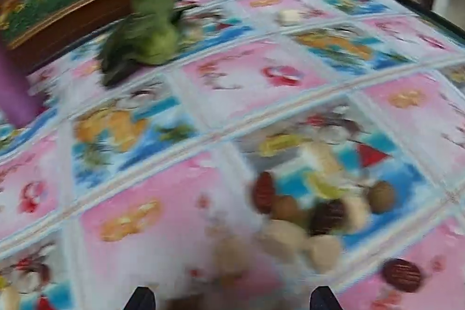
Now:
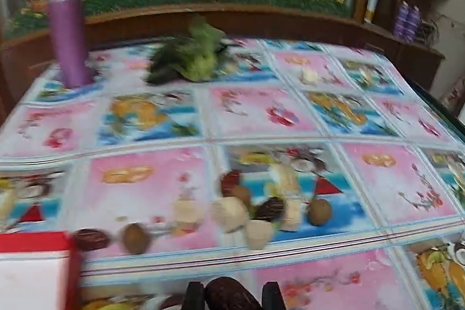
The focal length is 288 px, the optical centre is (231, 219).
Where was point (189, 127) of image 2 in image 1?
[179, 127]
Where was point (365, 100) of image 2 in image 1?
[357, 26]
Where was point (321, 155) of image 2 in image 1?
[348, 114]
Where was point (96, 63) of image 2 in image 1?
[40, 86]
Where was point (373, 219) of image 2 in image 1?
[431, 179]
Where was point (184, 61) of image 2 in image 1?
[140, 46]
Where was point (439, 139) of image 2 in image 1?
[447, 52]
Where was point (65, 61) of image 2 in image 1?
[3, 100]
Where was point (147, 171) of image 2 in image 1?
[154, 208]
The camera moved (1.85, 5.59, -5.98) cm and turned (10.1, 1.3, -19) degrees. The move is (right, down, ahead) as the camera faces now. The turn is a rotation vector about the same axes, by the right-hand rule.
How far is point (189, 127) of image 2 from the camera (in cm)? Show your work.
Match in image 1: (179, 127)
Lens distortion: too large to triangulate
Depth ~ 32.3 cm
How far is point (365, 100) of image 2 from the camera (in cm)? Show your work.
Match in image 1: (357, 26)
Lens distortion: too large to triangulate
Depth ~ 42.5 cm
